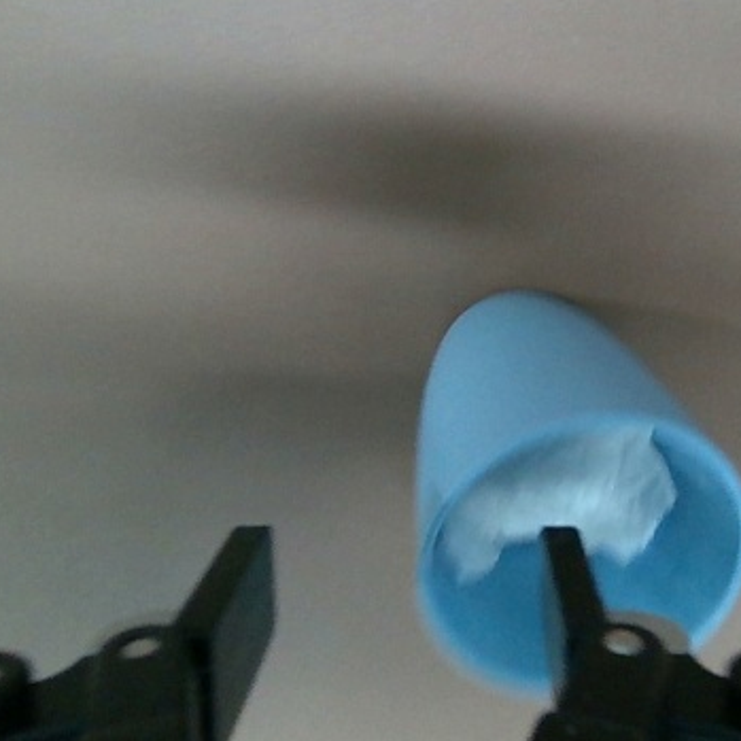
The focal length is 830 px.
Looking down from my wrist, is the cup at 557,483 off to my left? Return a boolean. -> false
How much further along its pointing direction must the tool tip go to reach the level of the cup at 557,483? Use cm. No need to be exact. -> approx. 6 centimeters
